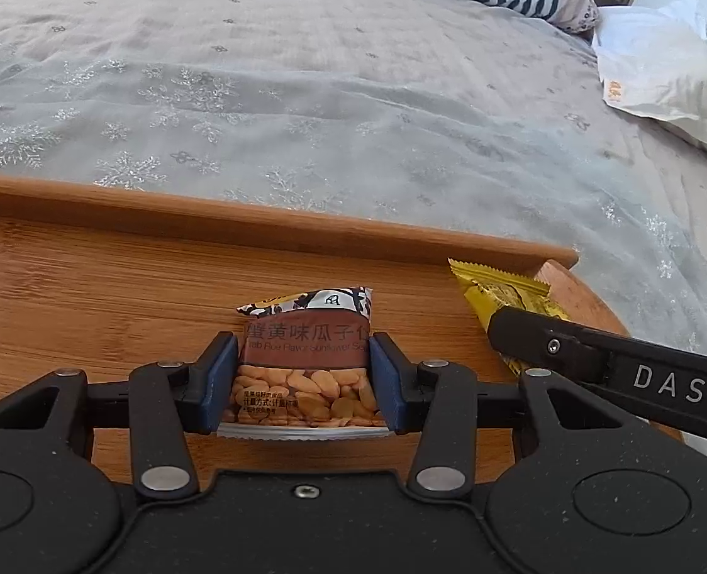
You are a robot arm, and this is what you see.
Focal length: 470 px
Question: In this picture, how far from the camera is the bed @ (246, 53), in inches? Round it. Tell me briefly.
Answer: Roughly 14 inches.

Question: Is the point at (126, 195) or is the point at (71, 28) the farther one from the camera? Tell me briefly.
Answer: The point at (71, 28), I'd say.

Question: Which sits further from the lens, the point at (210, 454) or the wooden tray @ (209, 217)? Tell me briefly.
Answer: Looks like the wooden tray @ (209, 217).

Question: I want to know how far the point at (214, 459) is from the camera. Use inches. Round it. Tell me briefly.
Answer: Around 6 inches.

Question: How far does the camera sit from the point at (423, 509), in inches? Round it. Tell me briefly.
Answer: I'd say 2 inches.

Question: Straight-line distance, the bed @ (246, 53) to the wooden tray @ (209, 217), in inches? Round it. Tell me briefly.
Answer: About 9 inches.

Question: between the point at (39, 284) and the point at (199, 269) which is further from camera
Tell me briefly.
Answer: The point at (199, 269) lies farther out.

